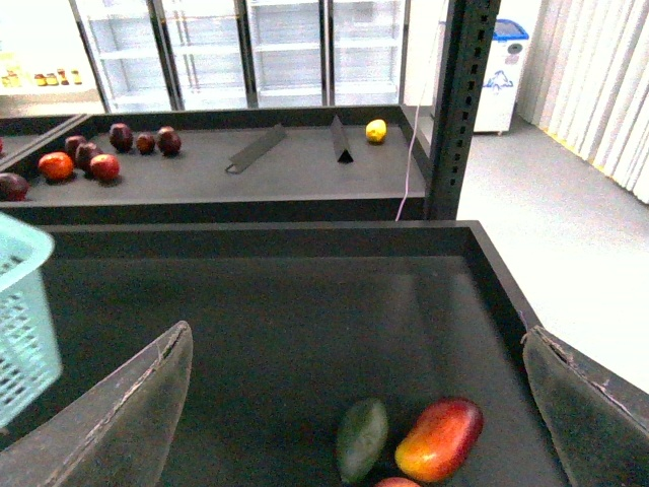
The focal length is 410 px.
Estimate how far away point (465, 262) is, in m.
0.802
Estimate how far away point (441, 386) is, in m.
0.557
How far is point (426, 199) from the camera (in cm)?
84.6
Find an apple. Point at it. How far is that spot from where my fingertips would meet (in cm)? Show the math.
Where the fingertips would meet: pixel (356, 339), depth ≈ 10.0 cm
Apple: pixel (104, 164), depth ≈ 113.2 cm
Forward = object depth - fingertip depth = 113.2 - 10.0 = 103.2 cm
Right of the fingertips ≈ -62.9 cm
Down from the fingertips ≈ -25.9 cm
Distance = √(forward² + right² + down²) = √(103.2² + (-62.9)² + (-25.9)²) = 123.6 cm
